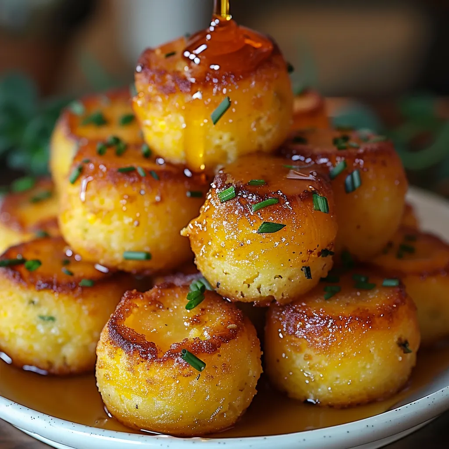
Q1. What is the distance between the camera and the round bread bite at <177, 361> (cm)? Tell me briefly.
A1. About 25.4 cm.

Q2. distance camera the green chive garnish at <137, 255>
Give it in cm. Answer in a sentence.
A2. I'd estimate 28.7 cm.

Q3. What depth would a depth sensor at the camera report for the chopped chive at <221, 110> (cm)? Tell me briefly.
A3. 27.8 cm, roughly.

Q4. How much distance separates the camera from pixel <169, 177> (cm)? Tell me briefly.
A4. Depth: 28.8 cm.

